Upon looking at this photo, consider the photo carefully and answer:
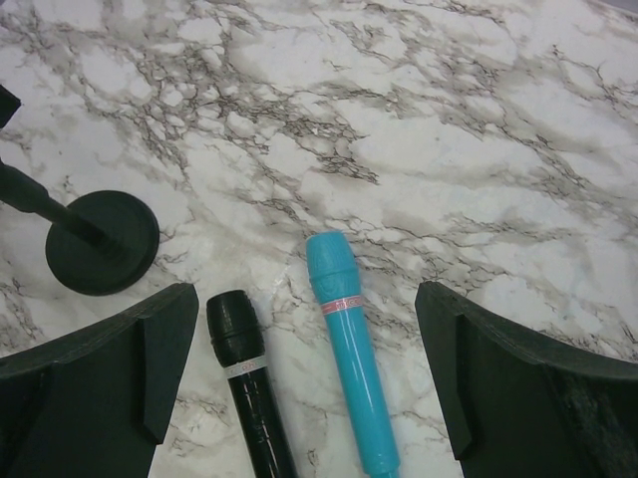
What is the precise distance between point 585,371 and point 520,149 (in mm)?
397

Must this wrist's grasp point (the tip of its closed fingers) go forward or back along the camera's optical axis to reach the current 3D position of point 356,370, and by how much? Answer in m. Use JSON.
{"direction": "forward", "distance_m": 0.171}

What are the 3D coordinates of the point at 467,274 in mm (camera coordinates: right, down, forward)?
(138, 32, 371)

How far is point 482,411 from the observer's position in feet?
0.299

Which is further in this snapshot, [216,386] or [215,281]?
[215,281]

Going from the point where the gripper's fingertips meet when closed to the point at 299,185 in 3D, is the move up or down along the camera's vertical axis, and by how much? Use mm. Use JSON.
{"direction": "up", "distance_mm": 77}

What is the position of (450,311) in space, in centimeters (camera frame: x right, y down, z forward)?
(3.7, 2.0, 11.3)

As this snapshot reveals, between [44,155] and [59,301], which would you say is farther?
[44,155]

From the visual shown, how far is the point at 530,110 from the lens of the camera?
1.367ft

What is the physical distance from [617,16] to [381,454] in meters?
0.535

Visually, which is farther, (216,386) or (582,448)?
(216,386)

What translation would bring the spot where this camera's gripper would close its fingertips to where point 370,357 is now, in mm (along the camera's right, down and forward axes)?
(47, 77, 177)

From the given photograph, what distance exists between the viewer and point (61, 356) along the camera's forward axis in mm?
80

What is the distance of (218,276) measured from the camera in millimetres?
385

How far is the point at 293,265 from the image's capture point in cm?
38.3

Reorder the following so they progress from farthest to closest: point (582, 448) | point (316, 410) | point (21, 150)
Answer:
point (21, 150) > point (316, 410) > point (582, 448)

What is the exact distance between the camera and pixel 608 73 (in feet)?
1.391

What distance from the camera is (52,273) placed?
396 millimetres

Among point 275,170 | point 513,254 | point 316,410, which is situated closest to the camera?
point 316,410

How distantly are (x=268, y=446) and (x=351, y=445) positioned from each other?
0.073 m

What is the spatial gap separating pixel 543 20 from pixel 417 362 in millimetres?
416

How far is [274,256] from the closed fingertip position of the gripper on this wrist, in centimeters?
24.1

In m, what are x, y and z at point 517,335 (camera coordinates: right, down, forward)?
(0.046, 0.022, 0.090)

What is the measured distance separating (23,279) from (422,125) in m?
0.445

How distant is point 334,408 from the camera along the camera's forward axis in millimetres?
344

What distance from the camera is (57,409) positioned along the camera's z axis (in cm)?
7.1

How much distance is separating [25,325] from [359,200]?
1.162ft
